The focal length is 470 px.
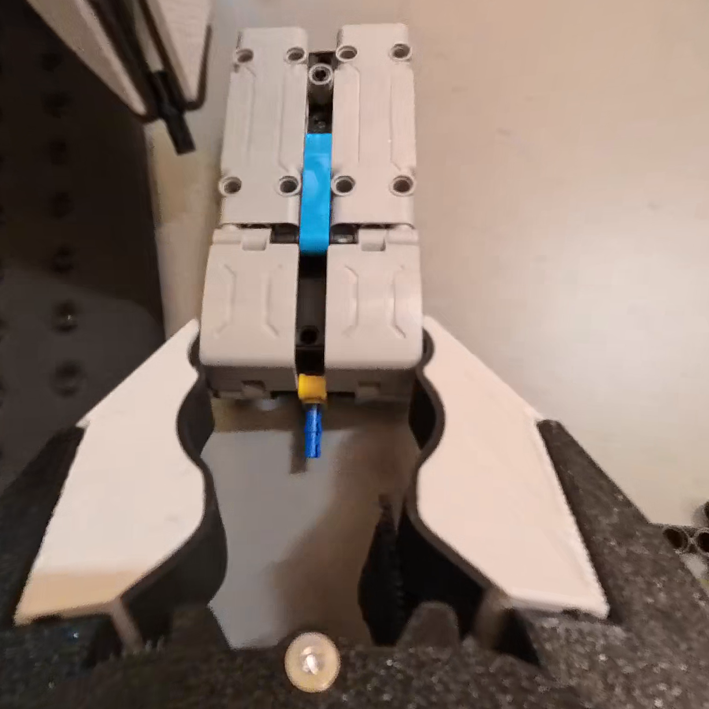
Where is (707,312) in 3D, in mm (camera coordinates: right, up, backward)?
(106, 12, -150)

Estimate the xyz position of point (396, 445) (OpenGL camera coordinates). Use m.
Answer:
(0.012, -0.029, -0.146)

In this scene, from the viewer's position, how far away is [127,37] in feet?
0.281

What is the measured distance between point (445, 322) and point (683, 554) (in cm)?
9.1

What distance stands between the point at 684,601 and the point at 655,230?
0.130 meters

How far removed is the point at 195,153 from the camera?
0.181m

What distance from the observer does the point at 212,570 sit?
72 mm

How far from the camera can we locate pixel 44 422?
0.437 ft

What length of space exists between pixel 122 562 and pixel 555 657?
0.057 m

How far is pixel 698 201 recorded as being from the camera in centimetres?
16.0

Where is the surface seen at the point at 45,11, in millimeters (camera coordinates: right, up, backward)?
(-57, 63, -83)

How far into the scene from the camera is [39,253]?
149 millimetres

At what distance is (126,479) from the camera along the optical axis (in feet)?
0.249

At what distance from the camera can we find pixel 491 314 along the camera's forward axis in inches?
6.12

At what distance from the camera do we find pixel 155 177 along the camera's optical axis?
0.588 ft
